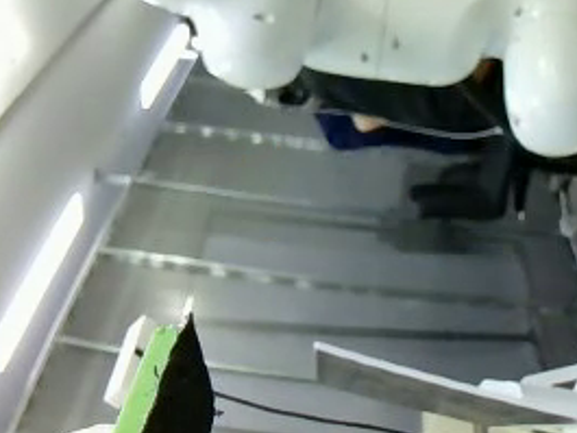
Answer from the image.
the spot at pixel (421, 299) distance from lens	418.5 centimetres
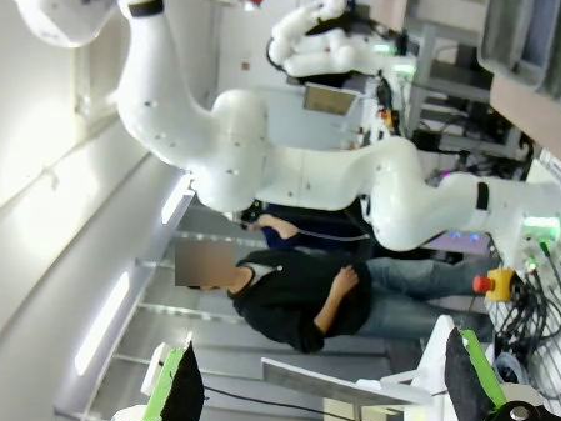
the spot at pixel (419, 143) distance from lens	241.7 centimetres
